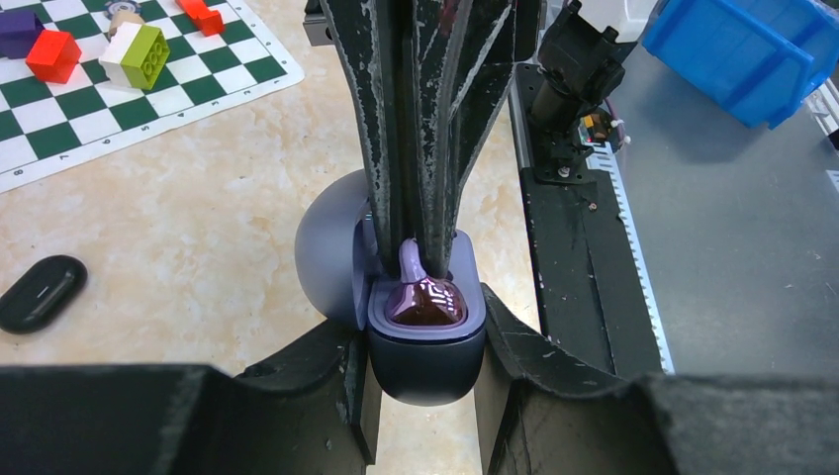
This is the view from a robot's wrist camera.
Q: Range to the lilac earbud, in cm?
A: 9.1 cm
